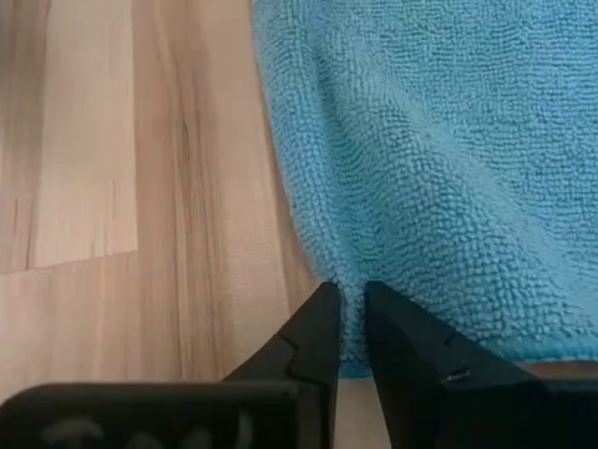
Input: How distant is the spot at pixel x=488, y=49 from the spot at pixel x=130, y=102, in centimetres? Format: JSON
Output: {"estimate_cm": 11.7}
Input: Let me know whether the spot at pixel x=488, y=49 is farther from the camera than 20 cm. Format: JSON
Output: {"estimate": false}
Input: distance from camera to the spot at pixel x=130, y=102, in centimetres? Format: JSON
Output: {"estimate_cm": 13.7}
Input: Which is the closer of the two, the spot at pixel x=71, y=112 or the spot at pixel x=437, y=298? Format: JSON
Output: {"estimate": "spot at pixel x=437, y=298"}
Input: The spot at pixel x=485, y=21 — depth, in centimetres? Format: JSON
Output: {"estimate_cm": 12.5}
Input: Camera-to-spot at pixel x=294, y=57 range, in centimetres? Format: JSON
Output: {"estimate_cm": 12.6}
